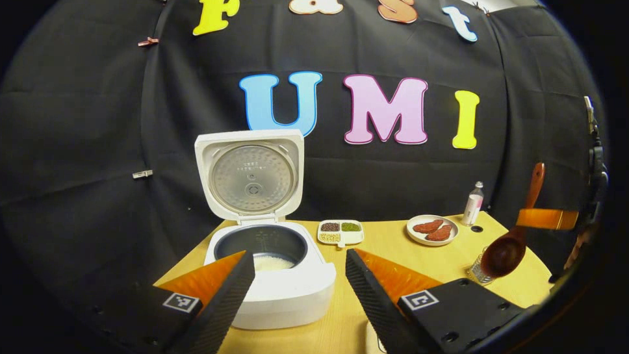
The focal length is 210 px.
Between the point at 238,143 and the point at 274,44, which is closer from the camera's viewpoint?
the point at 238,143

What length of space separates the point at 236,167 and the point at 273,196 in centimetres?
12.0

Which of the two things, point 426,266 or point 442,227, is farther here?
point 442,227

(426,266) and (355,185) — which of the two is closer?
(426,266)

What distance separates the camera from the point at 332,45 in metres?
0.637

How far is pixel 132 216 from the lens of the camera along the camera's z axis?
0.661 meters

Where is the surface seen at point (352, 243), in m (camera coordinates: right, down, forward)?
(0.124, 0.243, 0.626)

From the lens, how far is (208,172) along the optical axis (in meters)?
0.413

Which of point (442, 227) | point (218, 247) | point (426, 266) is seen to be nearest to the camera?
point (218, 247)

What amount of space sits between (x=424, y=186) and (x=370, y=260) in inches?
30.94

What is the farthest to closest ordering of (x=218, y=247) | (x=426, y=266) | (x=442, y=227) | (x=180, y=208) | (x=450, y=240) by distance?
(x=180, y=208)
(x=442, y=227)
(x=450, y=240)
(x=426, y=266)
(x=218, y=247)

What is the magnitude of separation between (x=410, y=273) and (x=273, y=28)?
0.909 metres

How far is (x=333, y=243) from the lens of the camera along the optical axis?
0.627 m

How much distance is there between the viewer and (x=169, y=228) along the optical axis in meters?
0.855

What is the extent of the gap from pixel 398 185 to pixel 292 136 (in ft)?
1.826

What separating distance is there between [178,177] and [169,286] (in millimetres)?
899

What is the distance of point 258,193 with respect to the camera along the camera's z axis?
47.4 centimetres

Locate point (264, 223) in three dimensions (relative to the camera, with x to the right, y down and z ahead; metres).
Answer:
(-0.124, 0.134, 0.502)

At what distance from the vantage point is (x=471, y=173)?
0.770 meters

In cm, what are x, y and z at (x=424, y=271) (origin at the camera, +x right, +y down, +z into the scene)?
(31.8, 31.0, 47.5)

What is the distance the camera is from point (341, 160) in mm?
772

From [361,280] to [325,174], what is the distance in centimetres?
68.1

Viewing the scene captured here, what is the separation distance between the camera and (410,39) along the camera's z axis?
595 mm
